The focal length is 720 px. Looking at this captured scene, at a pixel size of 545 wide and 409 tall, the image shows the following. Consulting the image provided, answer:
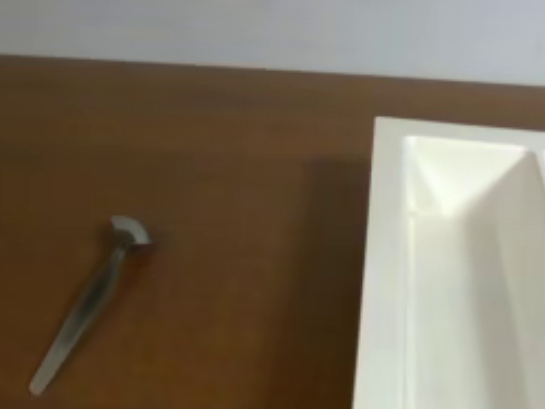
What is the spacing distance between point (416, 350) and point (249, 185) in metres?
0.17

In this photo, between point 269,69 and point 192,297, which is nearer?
point 192,297

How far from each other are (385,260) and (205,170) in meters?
0.20

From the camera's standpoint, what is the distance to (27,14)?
619mm

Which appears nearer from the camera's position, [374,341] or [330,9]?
[374,341]

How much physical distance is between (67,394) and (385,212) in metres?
0.17

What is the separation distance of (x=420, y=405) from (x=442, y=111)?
300mm

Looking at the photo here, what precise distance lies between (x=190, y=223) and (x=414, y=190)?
0.13m

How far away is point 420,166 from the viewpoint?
1.369 feet

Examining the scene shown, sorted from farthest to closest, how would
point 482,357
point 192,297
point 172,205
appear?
1. point 172,205
2. point 192,297
3. point 482,357

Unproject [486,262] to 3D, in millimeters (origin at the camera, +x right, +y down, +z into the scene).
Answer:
(121, 33, 401)

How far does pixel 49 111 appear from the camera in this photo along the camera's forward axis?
548 millimetres

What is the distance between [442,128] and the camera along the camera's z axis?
42.2 cm

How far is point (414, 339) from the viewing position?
348 mm

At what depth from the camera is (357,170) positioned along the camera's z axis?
48.2 centimetres

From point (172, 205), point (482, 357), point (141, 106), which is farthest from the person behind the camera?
point (141, 106)

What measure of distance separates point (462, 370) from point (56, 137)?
0.33 meters

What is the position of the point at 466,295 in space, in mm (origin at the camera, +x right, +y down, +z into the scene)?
(103, 49, 378)

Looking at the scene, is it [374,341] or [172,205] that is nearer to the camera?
[374,341]

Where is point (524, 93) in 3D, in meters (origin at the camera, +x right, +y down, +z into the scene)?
(0.204, -0.089, 0.587)

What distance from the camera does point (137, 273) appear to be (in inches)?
15.17

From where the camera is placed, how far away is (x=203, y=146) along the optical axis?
0.51m

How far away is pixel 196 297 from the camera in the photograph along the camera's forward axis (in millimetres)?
370
